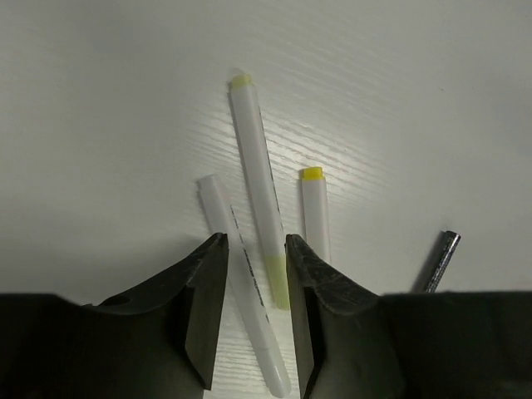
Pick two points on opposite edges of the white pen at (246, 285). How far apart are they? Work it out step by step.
Real size ≈ 1.3 cm
Edges: (233, 290), (256, 283)
Size in the image = √((256 - 233)² + (290 - 283)²) = 24 px
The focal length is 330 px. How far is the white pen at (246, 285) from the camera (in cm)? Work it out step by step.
Depth = focal length · real size / size in the image = 330 · 1.3 / 24 = 17.9 cm
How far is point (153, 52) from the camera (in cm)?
15.6
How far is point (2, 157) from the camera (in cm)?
13.8
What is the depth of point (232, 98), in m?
0.167
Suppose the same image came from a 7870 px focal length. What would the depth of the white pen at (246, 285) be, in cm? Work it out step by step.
Depth = focal length · real size / size in the image = 7870 · 1.3 / 24 = 426.3 cm
